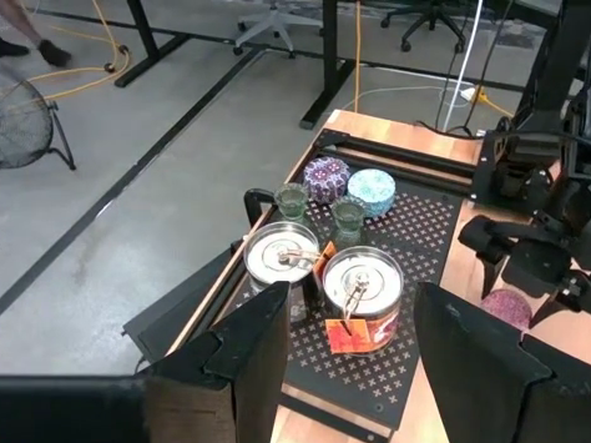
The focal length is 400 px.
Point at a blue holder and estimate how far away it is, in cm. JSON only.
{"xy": [372, 189], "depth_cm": 52.5}
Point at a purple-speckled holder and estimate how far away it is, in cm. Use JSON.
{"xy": [326, 177], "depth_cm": 54.1}
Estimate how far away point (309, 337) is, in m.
0.438
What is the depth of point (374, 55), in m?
2.815
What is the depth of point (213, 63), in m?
2.807
